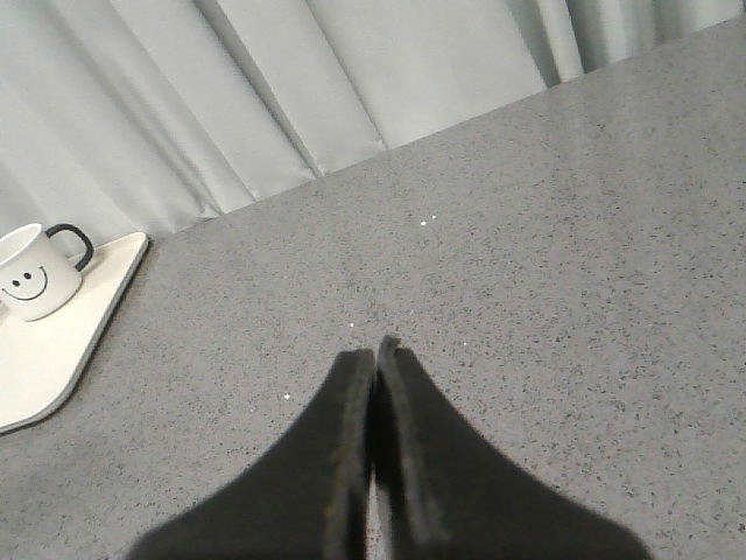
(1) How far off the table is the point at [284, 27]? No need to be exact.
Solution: 181 mm
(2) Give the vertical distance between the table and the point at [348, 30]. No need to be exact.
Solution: 144 mm
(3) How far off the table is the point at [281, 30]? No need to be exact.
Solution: 179 mm
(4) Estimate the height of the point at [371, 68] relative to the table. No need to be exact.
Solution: 96 mm
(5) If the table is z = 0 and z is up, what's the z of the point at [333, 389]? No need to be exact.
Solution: 228 mm
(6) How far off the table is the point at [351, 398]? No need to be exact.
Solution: 228 mm
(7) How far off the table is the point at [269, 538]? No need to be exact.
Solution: 247 mm
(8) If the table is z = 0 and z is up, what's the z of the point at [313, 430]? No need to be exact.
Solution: 235 mm
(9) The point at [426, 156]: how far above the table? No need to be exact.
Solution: 0 mm
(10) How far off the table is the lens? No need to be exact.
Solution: 295 mm
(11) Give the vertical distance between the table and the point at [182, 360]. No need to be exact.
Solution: 0 mm
